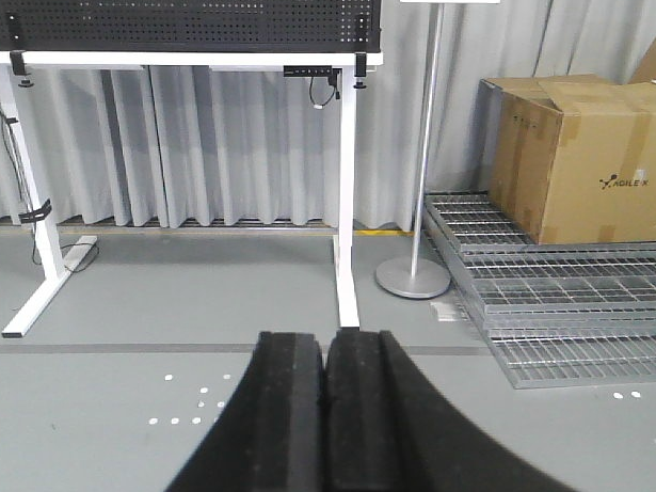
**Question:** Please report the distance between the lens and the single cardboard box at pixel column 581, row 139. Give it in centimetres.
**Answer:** 164.7 centimetres.

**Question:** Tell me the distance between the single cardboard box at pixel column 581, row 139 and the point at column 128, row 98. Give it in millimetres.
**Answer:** 1647 millimetres.

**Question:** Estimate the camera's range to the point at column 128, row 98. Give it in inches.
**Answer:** 81.8 inches.

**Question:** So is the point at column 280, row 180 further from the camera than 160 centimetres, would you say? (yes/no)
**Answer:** Yes.

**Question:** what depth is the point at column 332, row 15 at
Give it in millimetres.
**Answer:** 1349 millimetres.

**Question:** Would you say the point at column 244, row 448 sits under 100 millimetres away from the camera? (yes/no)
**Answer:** Yes.

